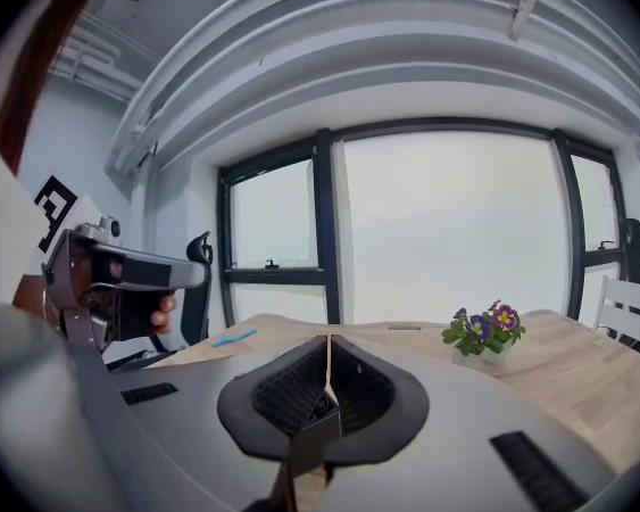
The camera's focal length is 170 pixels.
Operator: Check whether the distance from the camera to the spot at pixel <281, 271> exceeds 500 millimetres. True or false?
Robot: true
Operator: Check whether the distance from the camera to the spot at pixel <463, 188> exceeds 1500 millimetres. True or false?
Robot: false
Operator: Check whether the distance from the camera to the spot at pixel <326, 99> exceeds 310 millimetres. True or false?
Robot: true
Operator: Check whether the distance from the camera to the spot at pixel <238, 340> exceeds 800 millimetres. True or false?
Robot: false
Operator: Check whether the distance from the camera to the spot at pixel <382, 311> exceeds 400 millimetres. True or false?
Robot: true
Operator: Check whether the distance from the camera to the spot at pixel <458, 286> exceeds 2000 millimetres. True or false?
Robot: false
